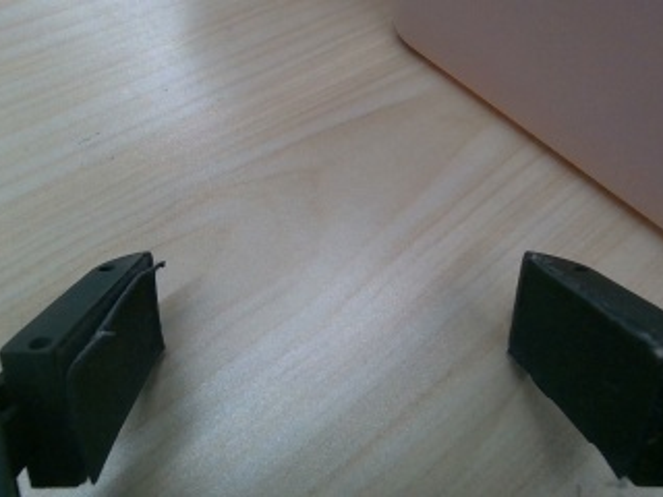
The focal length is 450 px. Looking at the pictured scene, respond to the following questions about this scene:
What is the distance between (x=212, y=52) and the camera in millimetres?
147

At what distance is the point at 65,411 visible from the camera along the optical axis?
0.057m

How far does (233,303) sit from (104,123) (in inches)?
2.81

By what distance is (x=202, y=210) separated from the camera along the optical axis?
0.384 feet

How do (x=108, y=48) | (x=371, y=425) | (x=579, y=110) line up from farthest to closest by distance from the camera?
(x=108, y=48)
(x=579, y=110)
(x=371, y=425)

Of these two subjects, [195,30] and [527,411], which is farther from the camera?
[195,30]

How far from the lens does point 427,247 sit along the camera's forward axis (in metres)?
0.117

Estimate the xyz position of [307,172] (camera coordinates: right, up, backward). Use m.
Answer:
(-0.007, 0.021, -0.126)

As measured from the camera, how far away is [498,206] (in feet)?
0.413

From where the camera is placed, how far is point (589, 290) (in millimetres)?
75

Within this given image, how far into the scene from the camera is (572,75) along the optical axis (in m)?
0.118

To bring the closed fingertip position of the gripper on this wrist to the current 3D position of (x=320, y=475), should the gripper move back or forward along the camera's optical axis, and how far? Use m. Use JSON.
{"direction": "back", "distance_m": 0.024}

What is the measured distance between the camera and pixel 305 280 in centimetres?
11.0

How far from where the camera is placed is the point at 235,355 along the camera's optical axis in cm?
10.0

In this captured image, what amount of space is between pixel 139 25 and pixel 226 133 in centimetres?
6.1

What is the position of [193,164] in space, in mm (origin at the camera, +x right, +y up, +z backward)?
(-39, 24, -124)

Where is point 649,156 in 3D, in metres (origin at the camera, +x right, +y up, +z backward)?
(0.077, 0.022, -0.115)

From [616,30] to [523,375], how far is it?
80 millimetres

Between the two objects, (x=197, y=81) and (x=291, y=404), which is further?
(x=197, y=81)

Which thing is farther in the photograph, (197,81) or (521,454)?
(197,81)

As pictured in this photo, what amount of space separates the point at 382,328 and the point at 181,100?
0.301 feet

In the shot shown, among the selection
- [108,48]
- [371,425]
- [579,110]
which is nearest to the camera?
[371,425]

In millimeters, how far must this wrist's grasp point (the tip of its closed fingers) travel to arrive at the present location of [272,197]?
27

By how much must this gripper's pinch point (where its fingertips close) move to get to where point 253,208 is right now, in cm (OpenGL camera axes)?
(-2.0, 1.8, -0.5)

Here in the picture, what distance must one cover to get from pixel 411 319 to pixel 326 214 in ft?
0.115

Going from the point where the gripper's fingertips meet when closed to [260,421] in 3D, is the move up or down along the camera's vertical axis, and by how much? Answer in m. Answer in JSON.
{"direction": "down", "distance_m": 0.029}
